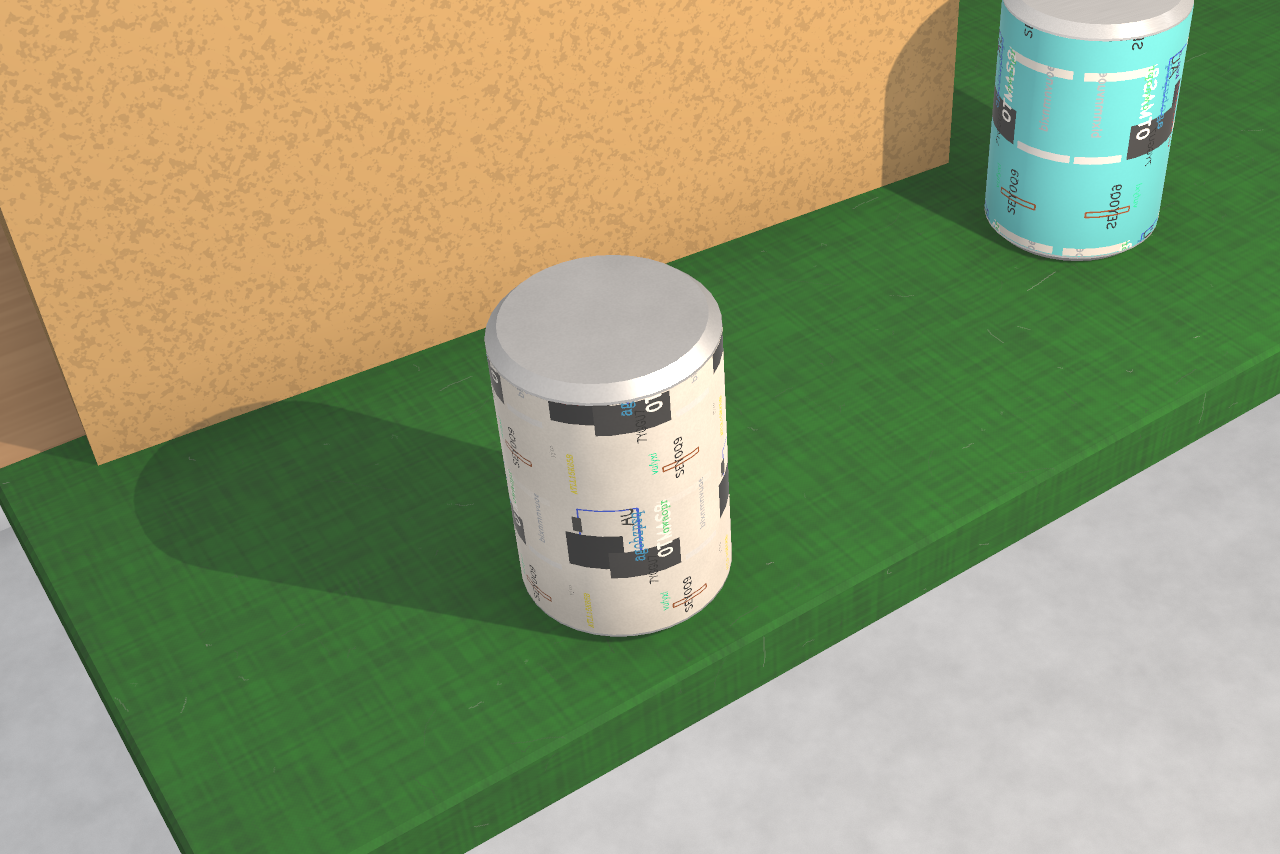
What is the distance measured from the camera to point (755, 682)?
0.567 m

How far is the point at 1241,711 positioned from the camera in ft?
4.861

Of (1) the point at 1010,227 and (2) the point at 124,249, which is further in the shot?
(1) the point at 1010,227

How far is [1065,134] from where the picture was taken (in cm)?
65.8

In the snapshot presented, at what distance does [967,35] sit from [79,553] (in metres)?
0.517

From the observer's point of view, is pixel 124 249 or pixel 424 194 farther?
pixel 424 194

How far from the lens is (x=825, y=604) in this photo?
0.565 meters

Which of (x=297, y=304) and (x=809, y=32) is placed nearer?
(x=297, y=304)

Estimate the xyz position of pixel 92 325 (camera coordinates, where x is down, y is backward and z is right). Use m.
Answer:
(-0.037, -0.604, -0.201)

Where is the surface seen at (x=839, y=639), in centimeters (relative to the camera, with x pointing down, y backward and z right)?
(7.5, -58.2, 7.1)

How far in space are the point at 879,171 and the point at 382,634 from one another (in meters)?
0.328

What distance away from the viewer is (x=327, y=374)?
667 mm

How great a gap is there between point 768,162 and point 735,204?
2.3 centimetres

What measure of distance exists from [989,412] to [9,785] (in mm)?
1181

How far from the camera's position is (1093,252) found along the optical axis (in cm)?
69.2

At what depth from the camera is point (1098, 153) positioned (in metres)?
0.660

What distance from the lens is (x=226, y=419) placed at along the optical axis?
0.656m

